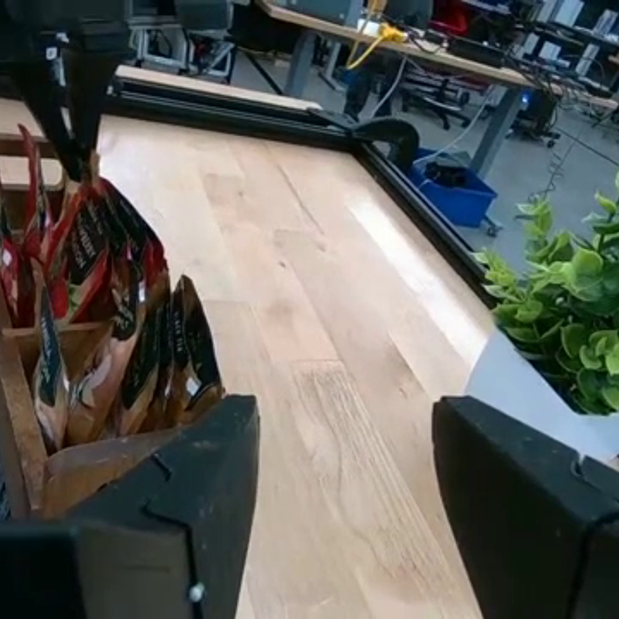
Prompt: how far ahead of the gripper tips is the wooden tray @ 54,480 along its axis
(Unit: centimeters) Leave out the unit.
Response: 4.1

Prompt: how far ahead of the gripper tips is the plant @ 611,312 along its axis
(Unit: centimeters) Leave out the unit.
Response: 12.1

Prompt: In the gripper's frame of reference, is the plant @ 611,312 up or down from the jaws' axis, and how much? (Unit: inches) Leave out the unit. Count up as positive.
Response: -1.0

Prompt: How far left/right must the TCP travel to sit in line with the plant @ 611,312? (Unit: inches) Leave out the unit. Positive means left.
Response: -4.9

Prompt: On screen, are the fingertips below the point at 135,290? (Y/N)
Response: Y

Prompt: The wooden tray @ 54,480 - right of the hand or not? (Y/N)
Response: N

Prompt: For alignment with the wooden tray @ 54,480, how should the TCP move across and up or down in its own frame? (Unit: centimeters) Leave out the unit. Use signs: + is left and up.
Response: (8.2, -5.0)

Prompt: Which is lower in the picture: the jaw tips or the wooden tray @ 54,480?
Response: the wooden tray @ 54,480

